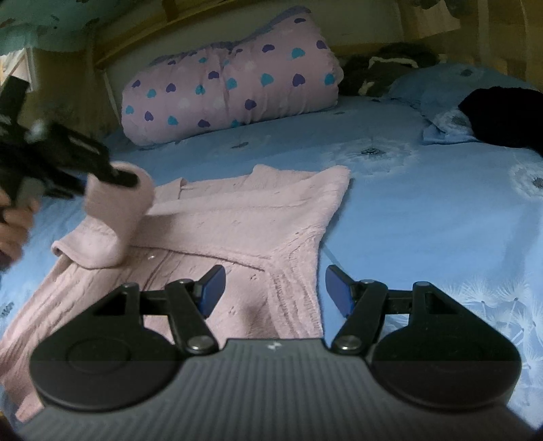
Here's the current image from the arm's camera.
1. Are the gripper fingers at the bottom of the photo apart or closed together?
They are apart, with a gap between them.
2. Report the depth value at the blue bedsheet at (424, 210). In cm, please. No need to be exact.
Roughly 25 cm.
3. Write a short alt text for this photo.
A two-fingered black gripper faces a pale pink long-sleeved garment on a bed, with another gripper reaching in from the left.
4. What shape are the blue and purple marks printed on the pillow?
Hearts
